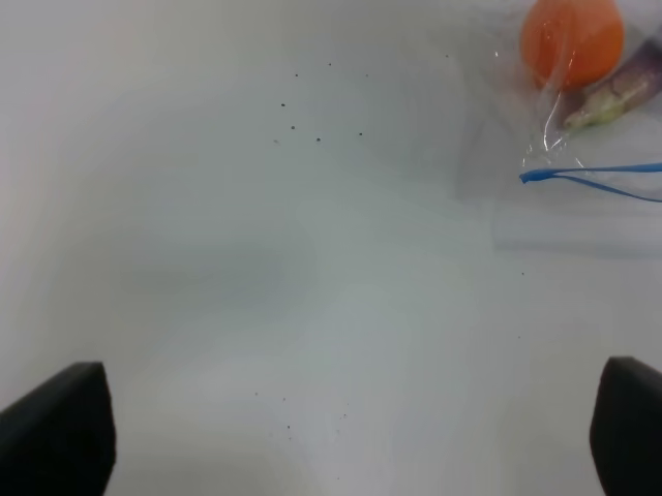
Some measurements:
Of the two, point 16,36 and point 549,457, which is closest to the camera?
point 549,457
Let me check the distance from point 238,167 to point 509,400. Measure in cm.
20.4
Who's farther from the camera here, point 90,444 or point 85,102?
point 85,102
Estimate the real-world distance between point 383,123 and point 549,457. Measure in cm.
20.9
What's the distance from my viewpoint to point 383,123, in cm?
38.3
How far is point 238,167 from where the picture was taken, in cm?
38.0
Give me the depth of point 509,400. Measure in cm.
33.9
